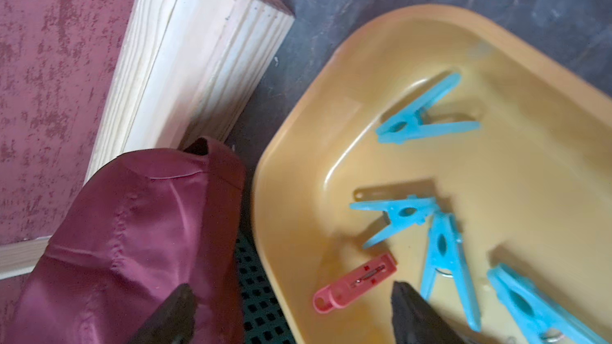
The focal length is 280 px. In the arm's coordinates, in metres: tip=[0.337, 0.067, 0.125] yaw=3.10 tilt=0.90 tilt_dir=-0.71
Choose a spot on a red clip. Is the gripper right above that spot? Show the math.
Red clip: at (354, 281)
Where the gripper would land: (414, 237)
Gap right in the image ≈ -0.020 m
Gap up in the image ≈ -0.021 m
Image right, in the arm's axes = (cos(yaw), sin(yaw)) = (cos(3.10), sin(3.10)) = (-0.999, 0.042)
Image up, in the arm's axes = (-sin(yaw), cos(yaw)) = (-0.042, -0.999)
Move = gap right * image right + gap up * image up = -0.020 * (-0.999, 0.042) + (-0.021) * (-0.042, -0.999) = (0.021, 0.020) m
Goal = tip + move = (0.337, 0.067) + (0.021, 0.020) = (0.358, 0.087) m
Distance to move = sqrt(0.021^2 + 0.020^2) = 0.029 m
Lined up (within 0.02 m)? 0.029 >= 0.02, so no
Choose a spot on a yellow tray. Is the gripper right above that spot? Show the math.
Yellow tray: at (539, 201)
Where the gripper would land: (414, 237)
Gap right in the image ≈ 0.059 m
Gap up in the image ≈ 0.026 m
Image right, in the arm's axes = (cos(yaw), sin(yaw)) = (cos(3.10), sin(3.10)) = (-0.999, 0.042)
Image up, in the arm's axes = (-sin(yaw), cos(yaw)) = (-0.042, -0.999)
Move = gap right * image right + gap up * image up = 0.059 * (-0.999, 0.042) + 0.026 * (-0.042, -0.999) = (-0.060, -0.023) m
Goal = tip + move = (0.337, 0.067) + (-0.060, -0.023) = (0.277, 0.044) m
Distance to move = sqrt((-0.060)^2 + (-0.023)^2) = 0.064 m
Lined up (within 0.02 m)? 0.064 >= 0.02, so no
